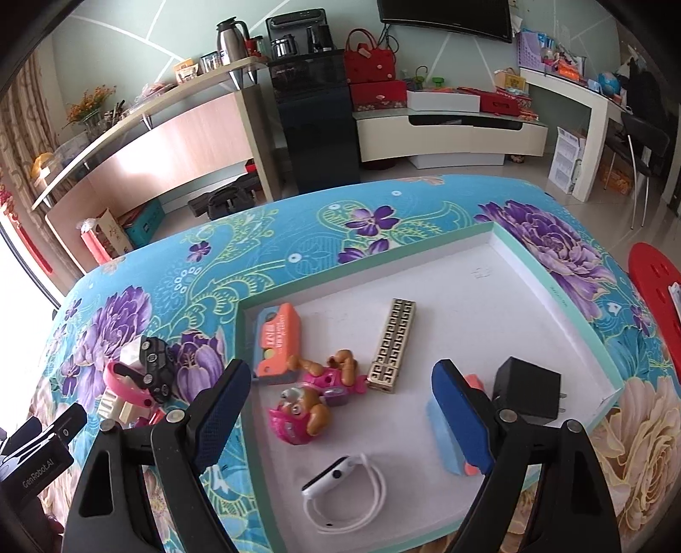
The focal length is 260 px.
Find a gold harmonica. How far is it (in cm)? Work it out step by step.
Pixel: (394, 344)
Edges: (380, 340), (405, 349)
Size in the image = √((405 − 380)² + (349 − 340)²) = 27 px
Real size ≈ 2.0 cm
Depth = focal length × real size ÷ size in the image = 260 × 2.0 ÷ 27 = 19.3 cm
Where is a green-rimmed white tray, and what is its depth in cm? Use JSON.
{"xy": [548, 293], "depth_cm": 19.7}
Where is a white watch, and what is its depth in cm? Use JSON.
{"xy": [340, 490], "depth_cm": 14.3}
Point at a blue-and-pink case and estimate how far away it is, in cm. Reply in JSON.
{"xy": [450, 446], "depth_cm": 13.6}
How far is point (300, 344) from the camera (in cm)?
22.7
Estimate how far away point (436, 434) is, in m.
0.15
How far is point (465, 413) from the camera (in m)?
0.08
